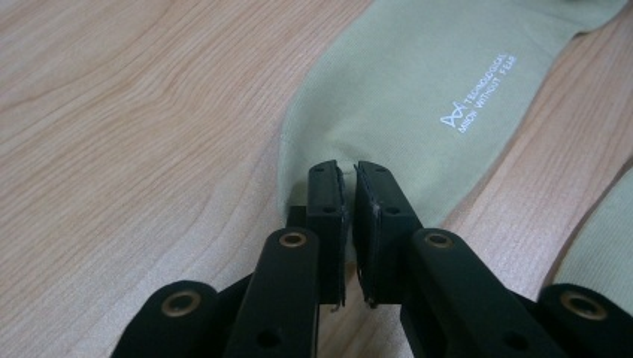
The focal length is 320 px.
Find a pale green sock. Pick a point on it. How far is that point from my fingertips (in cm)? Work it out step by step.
Where the fingertips would meet: at (345, 197), depth ≈ 11.2 cm
Pale green sock: at (414, 97), depth ≈ 11.6 cm
Forward = object depth - fingertip depth = 11.6 - 11.2 = 0.4 cm
Right of the fingertips ≈ 2.5 cm
Down from the fingertips ≈ -3.6 cm
Straight-line distance = √(forward² + right² + down²) = √(0.4² + 2.5² + (-3.6)²) = 4.4 cm
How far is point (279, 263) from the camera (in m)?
0.063
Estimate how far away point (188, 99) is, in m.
0.133
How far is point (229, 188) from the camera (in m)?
0.117
